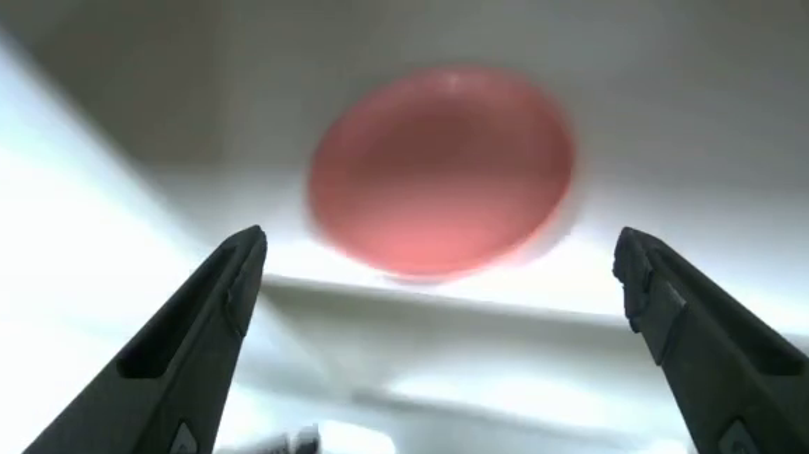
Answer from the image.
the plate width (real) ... 16.0 centimetres
